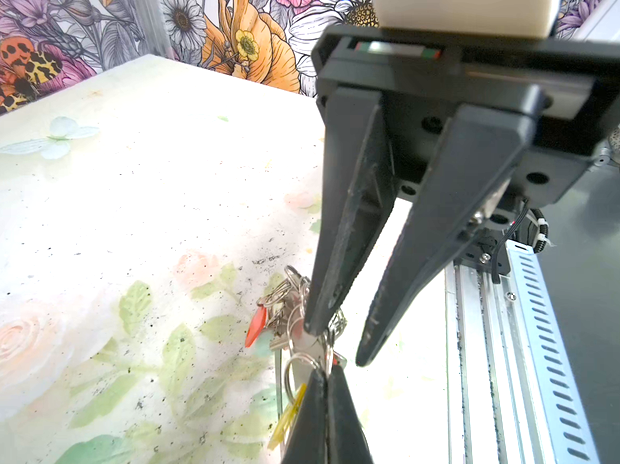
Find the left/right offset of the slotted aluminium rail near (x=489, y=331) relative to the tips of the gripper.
Right by 18.4 cm
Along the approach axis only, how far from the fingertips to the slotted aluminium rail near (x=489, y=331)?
15.9 cm
